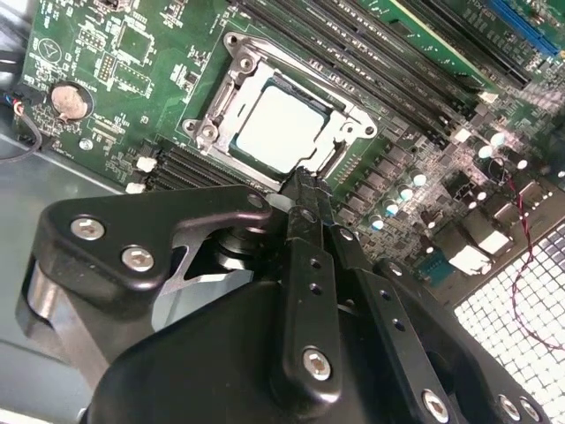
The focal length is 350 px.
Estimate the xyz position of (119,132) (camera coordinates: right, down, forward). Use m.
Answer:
(-0.101, -0.048, 0.218)

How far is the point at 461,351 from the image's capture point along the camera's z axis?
0.088 metres

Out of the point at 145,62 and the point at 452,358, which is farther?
the point at 145,62

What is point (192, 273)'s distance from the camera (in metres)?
0.103

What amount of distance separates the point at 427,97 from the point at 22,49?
238 mm

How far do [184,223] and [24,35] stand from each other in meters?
0.199

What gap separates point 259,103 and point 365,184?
0.085 meters

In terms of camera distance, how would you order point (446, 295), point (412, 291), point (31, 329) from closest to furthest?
point (31, 329), point (412, 291), point (446, 295)

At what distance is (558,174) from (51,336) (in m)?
0.268

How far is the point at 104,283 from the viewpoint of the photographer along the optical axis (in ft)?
0.215

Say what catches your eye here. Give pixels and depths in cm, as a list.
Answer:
- silvery cpu cover (231, 88): 19.6 cm

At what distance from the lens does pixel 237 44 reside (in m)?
0.188

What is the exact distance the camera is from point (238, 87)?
196 mm

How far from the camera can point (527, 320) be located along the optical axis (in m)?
0.194

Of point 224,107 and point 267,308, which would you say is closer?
point 267,308

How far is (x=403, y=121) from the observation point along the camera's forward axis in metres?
0.209

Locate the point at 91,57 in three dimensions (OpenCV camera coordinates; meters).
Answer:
(-0.106, -0.086, 0.194)

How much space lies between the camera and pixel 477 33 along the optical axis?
0.177m
